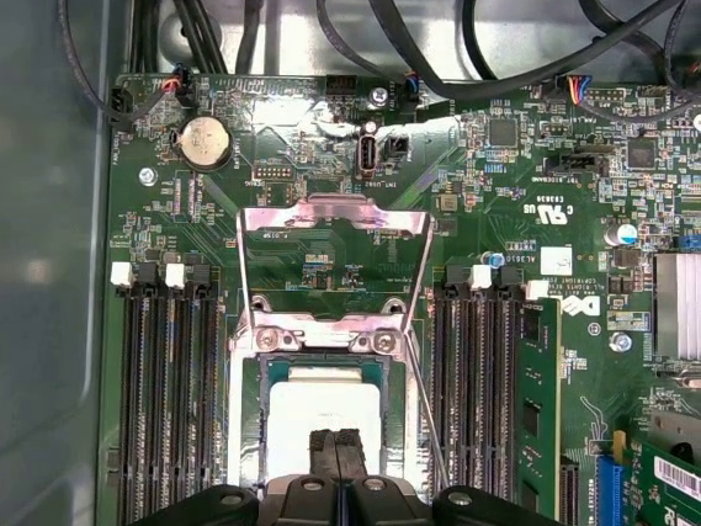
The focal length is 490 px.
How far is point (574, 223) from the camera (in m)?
0.201
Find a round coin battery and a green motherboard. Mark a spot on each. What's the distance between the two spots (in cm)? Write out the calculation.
Round coin battery: pixel (207, 142), depth: about 19.6 cm
Green motherboard: pixel (504, 194), depth: about 20.2 cm
Gap across the image: about 12.3 cm
Depth gap = 20.2 - 19.6 = 0.6 cm
Total distance = sqrt(gap across the image^2 + depth gap^2) = sqrt(12.3^2 + 0.6^2) = 12.3 cm
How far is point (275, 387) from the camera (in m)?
0.190
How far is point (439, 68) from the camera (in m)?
0.217
